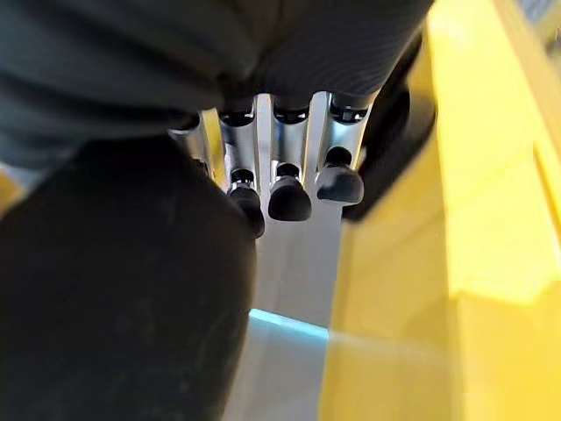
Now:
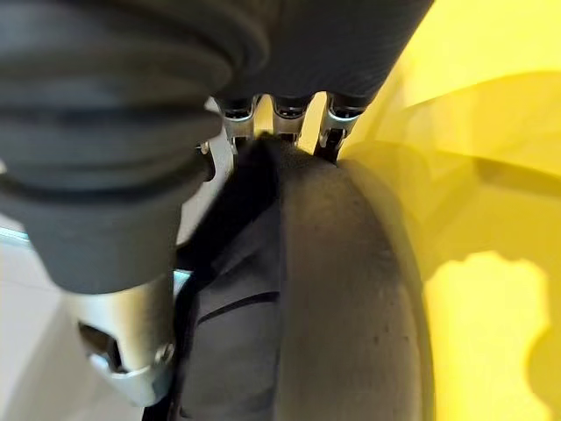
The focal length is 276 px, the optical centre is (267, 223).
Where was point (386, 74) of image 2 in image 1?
on the gripper
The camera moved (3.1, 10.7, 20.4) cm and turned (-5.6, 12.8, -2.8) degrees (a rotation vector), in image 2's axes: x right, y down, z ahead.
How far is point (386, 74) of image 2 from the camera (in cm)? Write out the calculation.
In image 1: it moves with the camera, so can't triangulate
Estimated depth ≈ 8.5 cm
